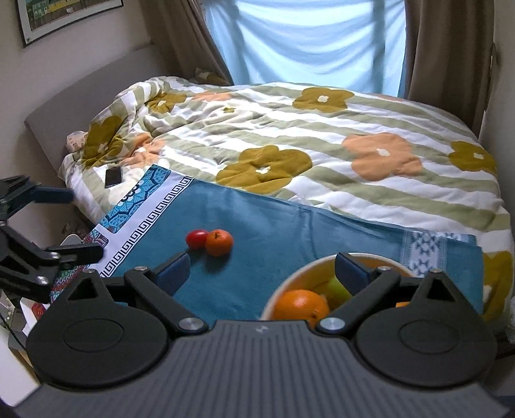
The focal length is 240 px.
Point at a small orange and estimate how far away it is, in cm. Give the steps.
Location: (219, 241)
Opposite edges: (205, 240), (232, 245)
Size in the image = sqrt((232 - 205)^2 + (245 - 240)^2) = 27 px
Actual size ≈ 3.8 cm
Depth = focal length * actual size / size in the image = 240 * 3.8 / 27 = 33.8 cm
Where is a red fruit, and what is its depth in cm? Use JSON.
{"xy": [195, 240], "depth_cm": 33.5}
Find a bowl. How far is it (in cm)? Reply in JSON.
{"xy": [319, 272], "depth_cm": 26.6}
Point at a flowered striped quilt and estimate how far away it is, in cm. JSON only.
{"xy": [372, 157], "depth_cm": 72.2}
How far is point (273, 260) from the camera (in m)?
0.317
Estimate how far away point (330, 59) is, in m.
1.277
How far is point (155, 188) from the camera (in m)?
0.468
